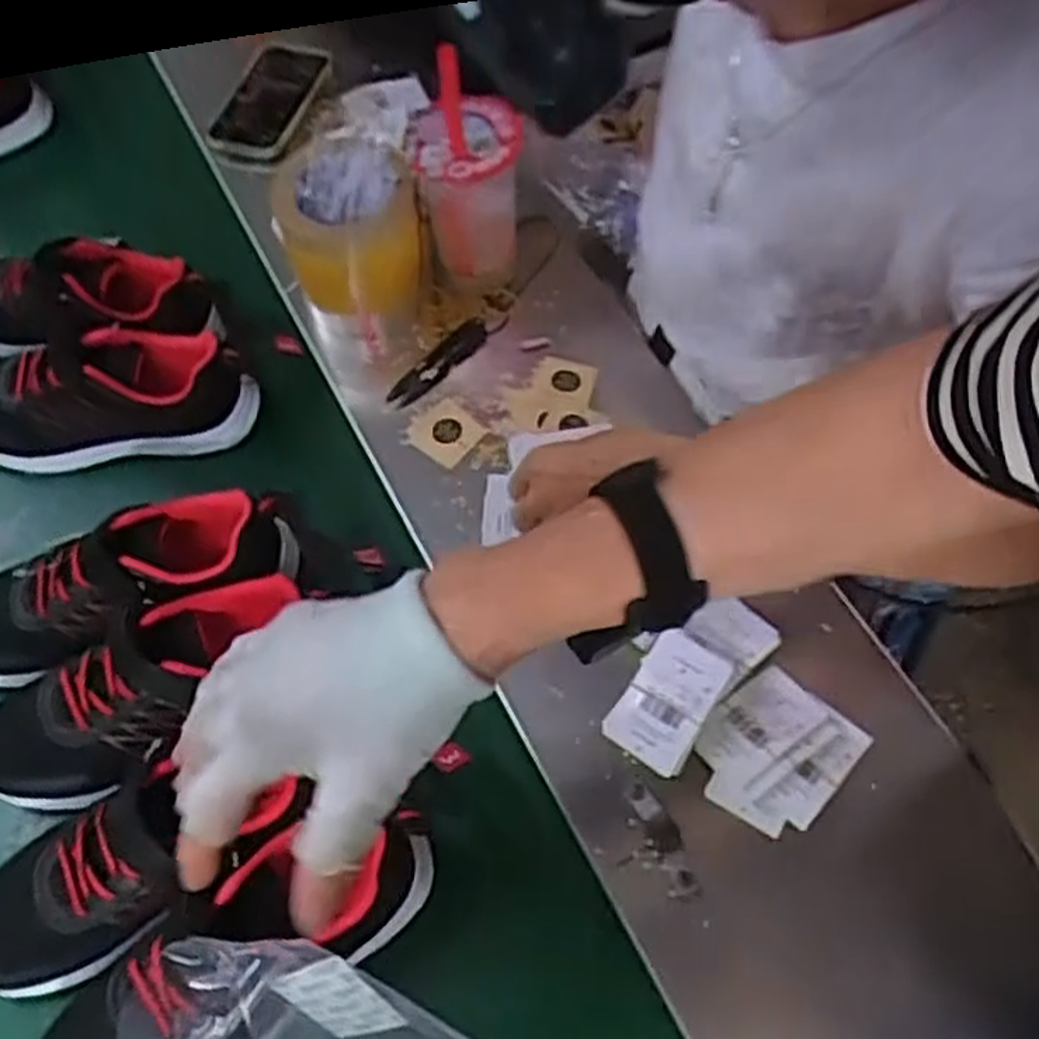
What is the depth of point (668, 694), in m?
0.60
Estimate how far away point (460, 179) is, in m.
0.70
